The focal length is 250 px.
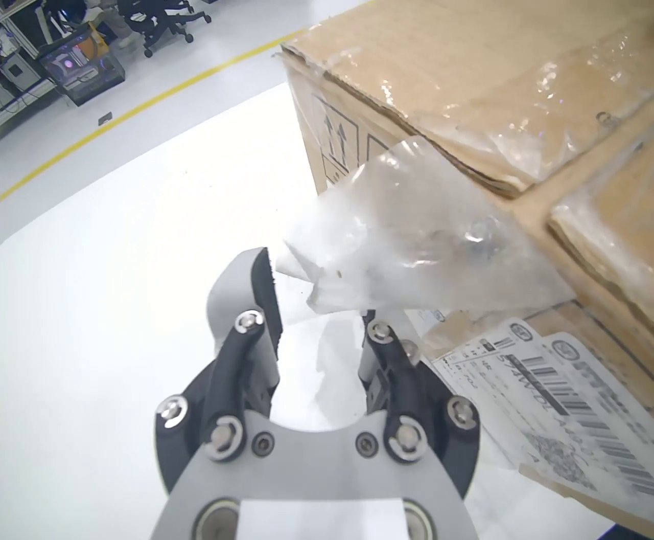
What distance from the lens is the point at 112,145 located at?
1.513m

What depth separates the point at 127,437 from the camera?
203mm

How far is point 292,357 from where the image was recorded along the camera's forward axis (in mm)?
211

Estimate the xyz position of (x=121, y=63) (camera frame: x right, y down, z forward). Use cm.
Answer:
(-183.6, -196.4, 207.4)

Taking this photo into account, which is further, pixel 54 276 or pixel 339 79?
pixel 54 276

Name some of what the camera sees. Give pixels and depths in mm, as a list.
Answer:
- table (128, 255): 285 mm
- box (460, 67): 81 mm

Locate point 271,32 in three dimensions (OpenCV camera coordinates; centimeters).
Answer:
(-36.7, -188.5, 180.2)

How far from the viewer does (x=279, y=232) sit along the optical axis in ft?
0.862

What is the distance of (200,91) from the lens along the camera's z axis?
1602 mm

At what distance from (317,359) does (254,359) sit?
13.5 centimetres

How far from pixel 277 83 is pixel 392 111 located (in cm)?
183.0

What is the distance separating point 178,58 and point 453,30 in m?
2.728

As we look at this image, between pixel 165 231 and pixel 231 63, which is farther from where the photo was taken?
pixel 231 63

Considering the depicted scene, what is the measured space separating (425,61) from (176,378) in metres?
0.277

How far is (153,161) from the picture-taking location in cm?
34.8

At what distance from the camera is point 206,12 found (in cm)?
225.8

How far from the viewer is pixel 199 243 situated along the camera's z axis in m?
0.275

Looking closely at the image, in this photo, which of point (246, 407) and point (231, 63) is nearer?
point (246, 407)
